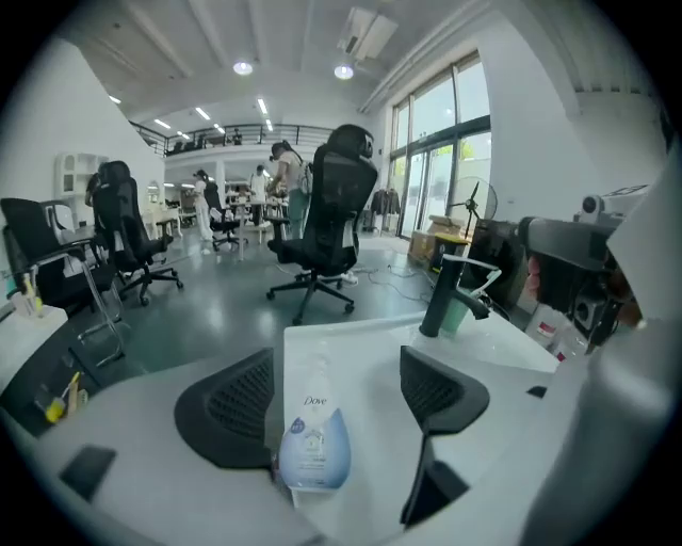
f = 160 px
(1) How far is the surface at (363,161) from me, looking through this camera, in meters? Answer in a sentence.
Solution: In camera coordinates, the surface at (363,161) has a depth of 0.803 m.
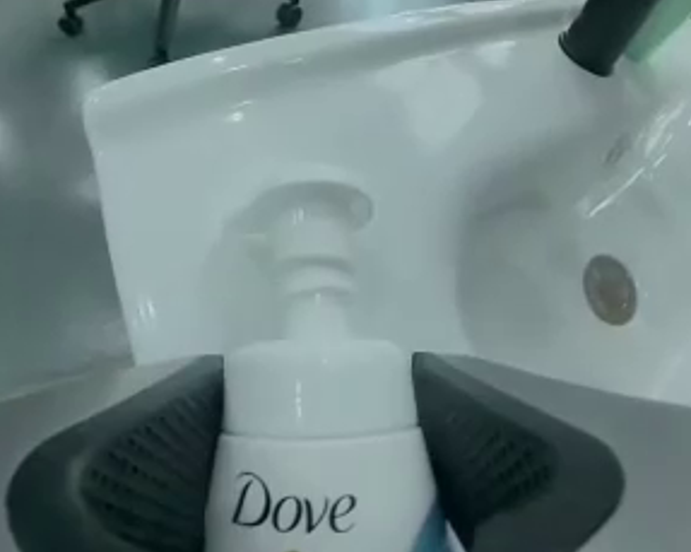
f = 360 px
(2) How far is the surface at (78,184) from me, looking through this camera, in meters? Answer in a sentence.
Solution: In camera coordinates, the surface at (78,184) has a depth of 0.669 m.
